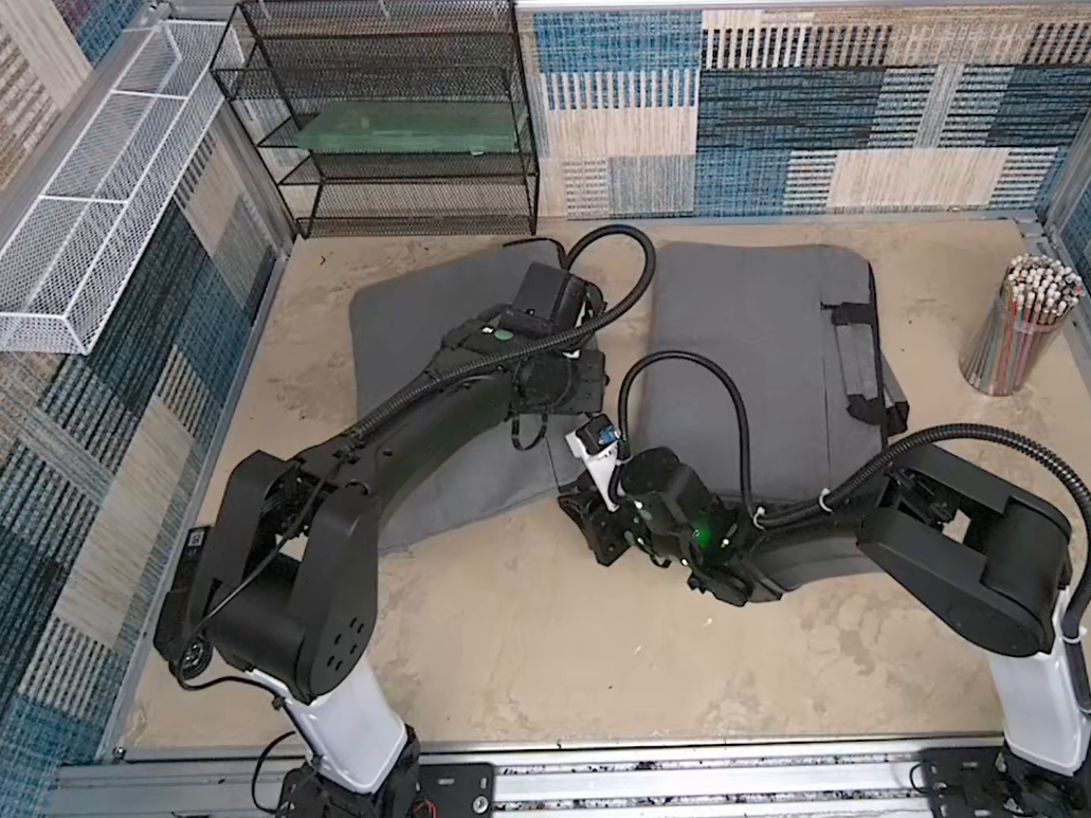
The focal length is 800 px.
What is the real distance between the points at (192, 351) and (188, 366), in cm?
2.1
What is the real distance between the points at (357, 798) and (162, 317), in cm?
60.4
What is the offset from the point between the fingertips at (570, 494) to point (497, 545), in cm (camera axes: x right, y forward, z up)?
-8.2, -0.8, -5.6
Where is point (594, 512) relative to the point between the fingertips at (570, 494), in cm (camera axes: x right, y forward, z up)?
3.3, -10.0, 0.6
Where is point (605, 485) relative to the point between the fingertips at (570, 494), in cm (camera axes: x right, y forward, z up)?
4.5, -10.8, 3.6
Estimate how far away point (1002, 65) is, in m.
1.075
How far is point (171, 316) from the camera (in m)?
0.973
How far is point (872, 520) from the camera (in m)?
0.543
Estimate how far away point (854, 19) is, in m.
1.018
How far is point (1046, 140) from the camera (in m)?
1.171
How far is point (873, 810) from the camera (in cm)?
75.5
